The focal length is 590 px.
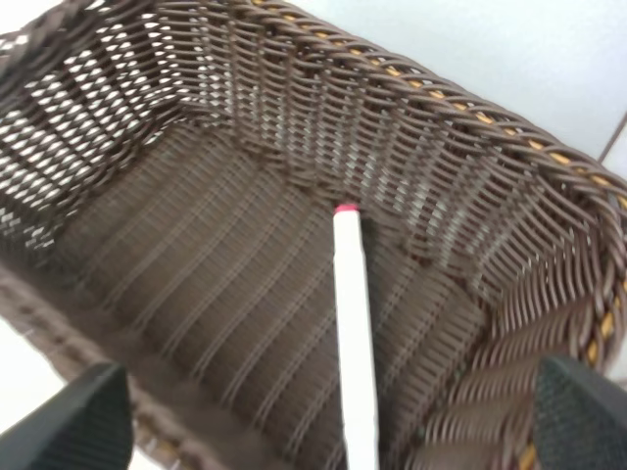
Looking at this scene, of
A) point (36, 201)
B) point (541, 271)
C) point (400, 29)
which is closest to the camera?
point (541, 271)

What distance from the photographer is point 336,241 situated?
31.7 cm

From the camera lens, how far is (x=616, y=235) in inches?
8.56

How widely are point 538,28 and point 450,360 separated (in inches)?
6.98

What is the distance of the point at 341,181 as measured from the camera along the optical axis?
318 mm

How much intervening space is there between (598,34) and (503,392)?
0.183 m

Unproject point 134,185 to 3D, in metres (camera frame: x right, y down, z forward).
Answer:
(-0.102, -0.031, 0.340)

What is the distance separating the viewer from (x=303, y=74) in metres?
0.283

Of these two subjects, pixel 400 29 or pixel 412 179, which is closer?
pixel 412 179

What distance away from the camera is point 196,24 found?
0.310m

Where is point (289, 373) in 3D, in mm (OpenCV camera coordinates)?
(-11, 67, 295)

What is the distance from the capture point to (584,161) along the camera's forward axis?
230mm

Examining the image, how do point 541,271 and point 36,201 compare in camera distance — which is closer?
point 541,271

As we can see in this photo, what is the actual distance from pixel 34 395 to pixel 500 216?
0.810ft

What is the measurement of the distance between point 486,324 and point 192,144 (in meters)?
0.195

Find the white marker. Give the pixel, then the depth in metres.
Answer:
[355, 334], 0.289 metres

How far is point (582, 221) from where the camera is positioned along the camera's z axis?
236 millimetres

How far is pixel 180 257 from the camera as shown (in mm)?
321
